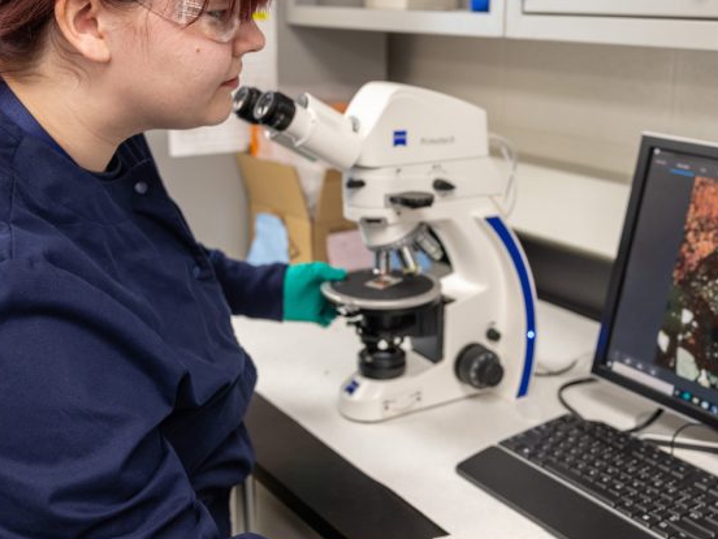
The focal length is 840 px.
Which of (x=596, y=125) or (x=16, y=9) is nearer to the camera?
(x=16, y=9)

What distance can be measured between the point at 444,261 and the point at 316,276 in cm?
22

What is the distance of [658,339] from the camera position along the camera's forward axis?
1.22m

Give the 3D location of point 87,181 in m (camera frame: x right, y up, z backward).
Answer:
(-0.27, 0.09, -0.87)

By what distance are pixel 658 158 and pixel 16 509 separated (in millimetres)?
954

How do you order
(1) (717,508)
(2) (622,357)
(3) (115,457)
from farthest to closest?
1. (2) (622,357)
2. (1) (717,508)
3. (3) (115,457)

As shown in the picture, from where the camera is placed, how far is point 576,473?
1112 millimetres

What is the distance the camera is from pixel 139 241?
0.95 meters

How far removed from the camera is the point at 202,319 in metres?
0.99

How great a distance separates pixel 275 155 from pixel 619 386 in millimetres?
945

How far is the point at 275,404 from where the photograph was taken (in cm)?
139

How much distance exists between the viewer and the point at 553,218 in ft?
5.93

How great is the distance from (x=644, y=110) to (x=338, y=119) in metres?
0.71

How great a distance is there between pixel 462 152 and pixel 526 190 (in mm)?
598

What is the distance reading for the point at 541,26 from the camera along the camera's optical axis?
1.28 meters

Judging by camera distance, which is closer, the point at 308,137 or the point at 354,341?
the point at 308,137

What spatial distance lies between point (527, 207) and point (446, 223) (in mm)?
567

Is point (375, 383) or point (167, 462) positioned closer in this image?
point (167, 462)

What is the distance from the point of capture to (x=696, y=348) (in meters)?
1.17

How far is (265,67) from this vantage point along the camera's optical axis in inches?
75.4

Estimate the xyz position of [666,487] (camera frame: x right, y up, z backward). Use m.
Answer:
(0.40, -0.29, -1.07)

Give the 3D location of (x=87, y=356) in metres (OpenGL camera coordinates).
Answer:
(-0.23, -0.07, -0.75)

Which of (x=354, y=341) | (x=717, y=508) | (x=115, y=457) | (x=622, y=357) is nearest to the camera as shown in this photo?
(x=115, y=457)
